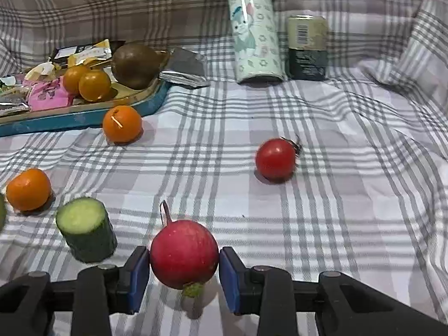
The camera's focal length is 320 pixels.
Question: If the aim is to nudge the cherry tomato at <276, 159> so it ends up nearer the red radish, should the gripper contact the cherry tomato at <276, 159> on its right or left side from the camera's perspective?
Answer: right

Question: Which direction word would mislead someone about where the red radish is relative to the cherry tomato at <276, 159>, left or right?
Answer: right

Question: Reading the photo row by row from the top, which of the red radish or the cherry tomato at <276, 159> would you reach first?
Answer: the cherry tomato

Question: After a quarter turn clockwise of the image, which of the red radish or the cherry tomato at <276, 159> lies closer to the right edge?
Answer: the cherry tomato

